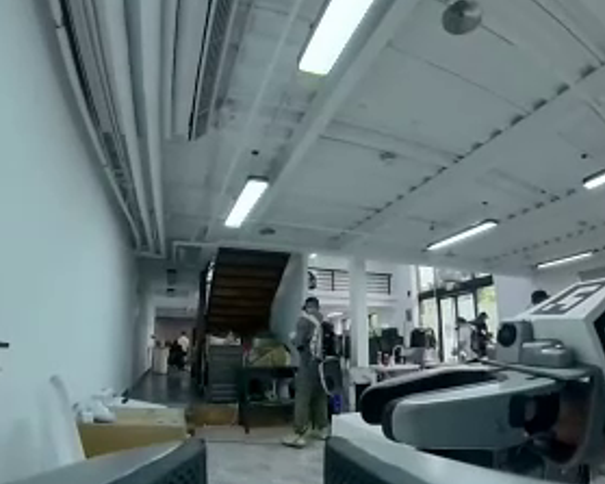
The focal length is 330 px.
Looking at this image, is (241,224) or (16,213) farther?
(241,224)

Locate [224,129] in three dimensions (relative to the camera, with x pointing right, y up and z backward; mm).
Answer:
(-680, 1022, -2813)

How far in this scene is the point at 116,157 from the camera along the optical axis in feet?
8.483

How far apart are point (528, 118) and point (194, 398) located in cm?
518.6

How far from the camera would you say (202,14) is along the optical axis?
1.485 meters

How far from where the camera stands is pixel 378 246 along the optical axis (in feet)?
16.511

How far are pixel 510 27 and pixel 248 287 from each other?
442.4 cm

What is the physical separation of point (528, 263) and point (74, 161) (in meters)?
6.567

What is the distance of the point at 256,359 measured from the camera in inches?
178.19

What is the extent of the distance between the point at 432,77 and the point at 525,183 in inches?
91.60

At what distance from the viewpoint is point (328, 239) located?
4.997m

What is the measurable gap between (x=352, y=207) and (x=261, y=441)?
3.247 meters

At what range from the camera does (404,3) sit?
151.1 cm

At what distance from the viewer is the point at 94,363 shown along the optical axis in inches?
98.72

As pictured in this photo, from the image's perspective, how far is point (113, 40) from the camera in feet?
4.516

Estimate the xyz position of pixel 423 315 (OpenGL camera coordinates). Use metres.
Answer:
(1.875, -1.101, -4.825)

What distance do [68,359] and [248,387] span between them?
2.838m

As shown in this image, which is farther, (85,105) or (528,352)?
(85,105)

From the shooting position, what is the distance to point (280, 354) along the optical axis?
4588mm

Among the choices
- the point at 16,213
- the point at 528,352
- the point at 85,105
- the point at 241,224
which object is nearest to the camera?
the point at 528,352

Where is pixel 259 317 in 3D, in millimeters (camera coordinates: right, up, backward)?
(-665, -1181, -4934)

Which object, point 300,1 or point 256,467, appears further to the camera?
point 256,467

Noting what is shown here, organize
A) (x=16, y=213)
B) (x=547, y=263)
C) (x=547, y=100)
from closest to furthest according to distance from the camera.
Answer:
(x=16, y=213)
(x=547, y=100)
(x=547, y=263)
